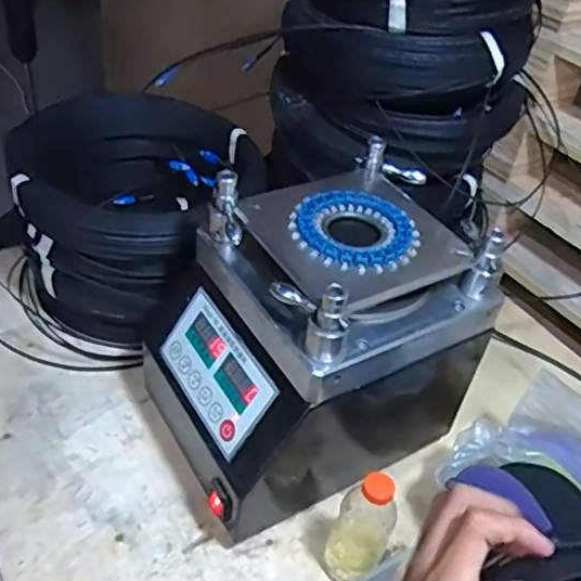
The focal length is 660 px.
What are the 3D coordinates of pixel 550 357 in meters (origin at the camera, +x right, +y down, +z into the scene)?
(0.354, 0.091, 0.898)

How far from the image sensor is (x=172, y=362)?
0.67 meters

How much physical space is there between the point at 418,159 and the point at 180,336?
0.41 m

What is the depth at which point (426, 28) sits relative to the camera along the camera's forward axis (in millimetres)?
789

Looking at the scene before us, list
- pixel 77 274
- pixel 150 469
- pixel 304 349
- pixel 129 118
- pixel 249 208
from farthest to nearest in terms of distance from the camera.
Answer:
1. pixel 129 118
2. pixel 77 274
3. pixel 150 469
4. pixel 249 208
5. pixel 304 349

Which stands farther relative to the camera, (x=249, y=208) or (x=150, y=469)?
(x=150, y=469)

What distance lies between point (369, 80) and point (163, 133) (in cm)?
29.6

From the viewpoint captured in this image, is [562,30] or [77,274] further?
[562,30]

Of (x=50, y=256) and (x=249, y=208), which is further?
(x=50, y=256)

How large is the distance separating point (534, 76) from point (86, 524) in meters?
0.83

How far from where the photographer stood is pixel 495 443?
666mm

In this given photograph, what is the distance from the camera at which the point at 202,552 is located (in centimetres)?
64.6

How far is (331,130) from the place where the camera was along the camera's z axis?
3.026ft

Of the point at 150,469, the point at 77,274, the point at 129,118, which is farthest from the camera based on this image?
the point at 129,118

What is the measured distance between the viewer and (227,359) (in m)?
0.62

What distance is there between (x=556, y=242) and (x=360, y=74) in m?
0.49

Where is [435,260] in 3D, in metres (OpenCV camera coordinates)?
(0.129, -0.027, 0.587)

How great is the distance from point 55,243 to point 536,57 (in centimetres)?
70.4

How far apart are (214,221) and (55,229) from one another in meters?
0.23

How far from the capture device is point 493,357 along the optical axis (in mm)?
884

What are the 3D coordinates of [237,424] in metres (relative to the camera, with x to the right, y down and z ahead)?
(-0.048, 0.122, 0.595)

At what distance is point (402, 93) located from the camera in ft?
2.68

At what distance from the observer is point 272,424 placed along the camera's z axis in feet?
1.86
